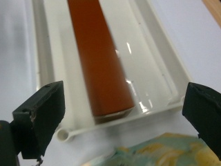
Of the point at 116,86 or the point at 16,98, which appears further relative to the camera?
the point at 16,98

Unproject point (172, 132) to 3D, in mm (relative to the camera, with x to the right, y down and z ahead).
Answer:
(91, 72, 219)

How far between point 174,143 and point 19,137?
126 mm

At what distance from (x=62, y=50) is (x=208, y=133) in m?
0.230

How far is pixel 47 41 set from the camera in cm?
25.2

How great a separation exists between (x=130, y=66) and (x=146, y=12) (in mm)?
109

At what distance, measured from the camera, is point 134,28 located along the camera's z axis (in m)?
0.287

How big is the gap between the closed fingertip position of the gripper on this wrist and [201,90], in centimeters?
5.2

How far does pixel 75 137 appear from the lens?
0.661ft

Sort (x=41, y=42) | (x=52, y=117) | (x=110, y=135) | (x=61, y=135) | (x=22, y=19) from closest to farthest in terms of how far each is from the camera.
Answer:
(x=52, y=117) < (x=61, y=135) < (x=110, y=135) < (x=41, y=42) < (x=22, y=19)

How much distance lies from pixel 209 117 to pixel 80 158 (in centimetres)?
16.9

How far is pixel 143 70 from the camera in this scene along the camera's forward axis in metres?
0.252

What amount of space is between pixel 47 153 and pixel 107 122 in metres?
0.091

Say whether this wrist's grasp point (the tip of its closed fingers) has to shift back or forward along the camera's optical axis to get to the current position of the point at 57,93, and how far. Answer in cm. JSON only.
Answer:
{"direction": "back", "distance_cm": 2.9}

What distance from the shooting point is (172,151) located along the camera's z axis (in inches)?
5.08

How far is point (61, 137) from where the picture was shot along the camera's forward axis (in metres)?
0.165

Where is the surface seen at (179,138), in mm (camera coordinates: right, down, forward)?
(66, 53, 142)

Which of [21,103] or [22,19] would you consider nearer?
[21,103]

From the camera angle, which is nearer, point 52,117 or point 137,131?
point 52,117

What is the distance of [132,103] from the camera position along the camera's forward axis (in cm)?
16.6

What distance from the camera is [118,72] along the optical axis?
7.04 inches

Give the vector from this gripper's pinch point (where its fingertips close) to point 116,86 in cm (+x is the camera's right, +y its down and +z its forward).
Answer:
(-0.1, -0.2, 6.0)

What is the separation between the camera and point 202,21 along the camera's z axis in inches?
12.52

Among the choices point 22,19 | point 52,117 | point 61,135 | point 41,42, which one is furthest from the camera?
point 22,19

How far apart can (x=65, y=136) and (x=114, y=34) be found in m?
0.193

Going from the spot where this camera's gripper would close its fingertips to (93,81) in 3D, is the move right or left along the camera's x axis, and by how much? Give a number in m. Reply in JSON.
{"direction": "left", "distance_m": 0.027}

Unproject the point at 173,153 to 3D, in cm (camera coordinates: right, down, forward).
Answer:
(5.4, 6.0, 12.9)
